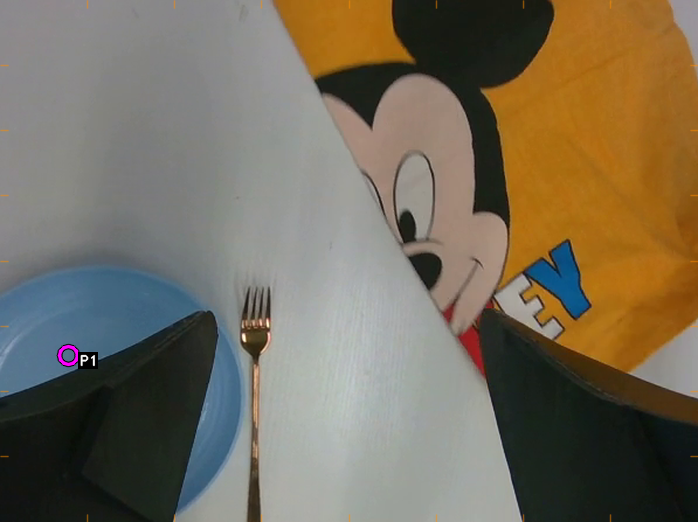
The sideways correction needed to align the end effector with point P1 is 19.9 cm to the left.
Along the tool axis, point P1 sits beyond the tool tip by 7.5 cm.
